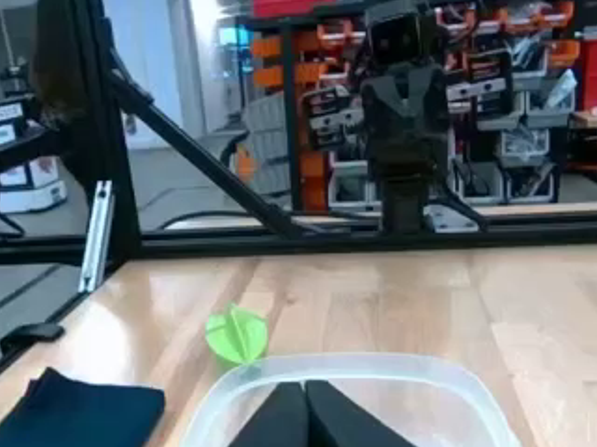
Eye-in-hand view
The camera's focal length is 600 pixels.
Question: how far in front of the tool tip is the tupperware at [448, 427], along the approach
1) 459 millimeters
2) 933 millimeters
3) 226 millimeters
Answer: 3) 226 millimeters

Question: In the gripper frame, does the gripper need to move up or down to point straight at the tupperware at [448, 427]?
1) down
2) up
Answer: 1) down

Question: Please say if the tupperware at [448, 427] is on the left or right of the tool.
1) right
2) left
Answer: 1) right

